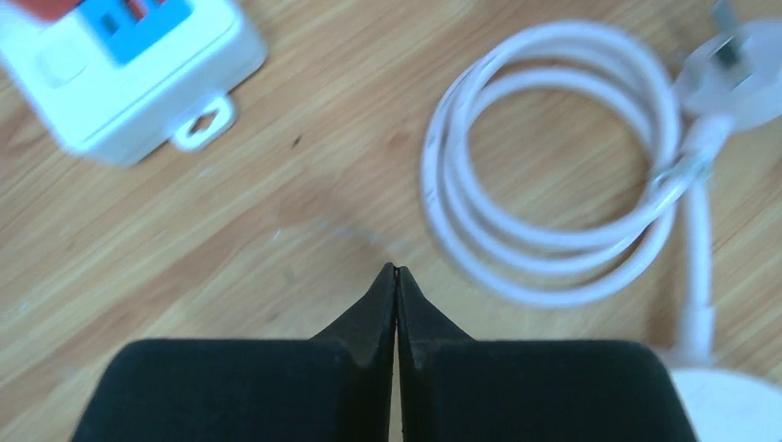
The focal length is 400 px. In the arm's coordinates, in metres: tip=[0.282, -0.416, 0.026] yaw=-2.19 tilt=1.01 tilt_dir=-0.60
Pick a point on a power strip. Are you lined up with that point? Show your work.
Power strip: at (128, 69)
Where the gripper would land if lowered straight down: (397, 274)
Gap right in the picture ~ -0.094 m
Gap up in the picture ~ 0.069 m
Picture right, in the arm's axes = (cos(yaw), sin(yaw)) = (cos(-2.19), sin(-2.19)) = (-0.580, -0.814)
Picture up, in the arm's axes = (-sin(yaw), cos(yaw)) = (0.814, -0.580)
Move = gap right * picture right + gap up * picture up = -0.094 * (-0.580, -0.814) + 0.069 * (0.814, -0.580) = (0.111, 0.036) m
Goal = tip + move = (0.282, -0.416) + (0.111, 0.036) = (0.393, -0.380) m
Distance to move = sqrt(0.111**2 + 0.036**2) = 0.117 m
Lined up (within 0.02 m)? 0.117 >= 0.02, so no
